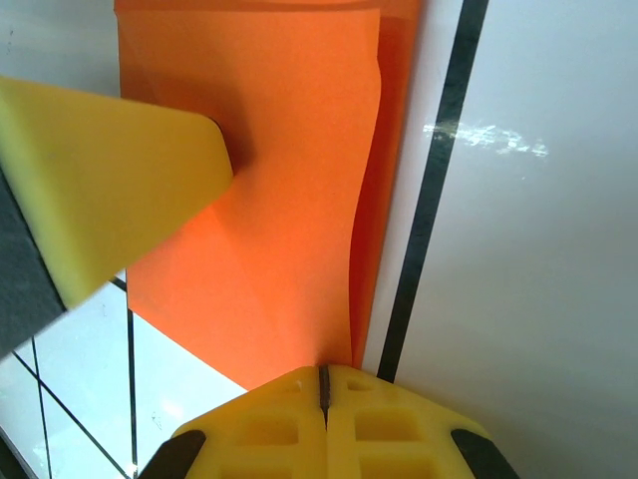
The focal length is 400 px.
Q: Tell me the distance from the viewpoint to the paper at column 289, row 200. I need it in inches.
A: Depth: 3.4 in.
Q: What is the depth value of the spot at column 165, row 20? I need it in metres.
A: Depth: 0.096 m.
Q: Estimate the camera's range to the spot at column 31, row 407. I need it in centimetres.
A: Somewhere near 24.9 cm.
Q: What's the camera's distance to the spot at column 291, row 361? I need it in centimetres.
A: Roughly 9.9 cm from the viewpoint.
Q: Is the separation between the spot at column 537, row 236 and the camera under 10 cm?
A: Yes.
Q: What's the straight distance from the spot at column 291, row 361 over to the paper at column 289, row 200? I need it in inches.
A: Estimated: 1.6 in.
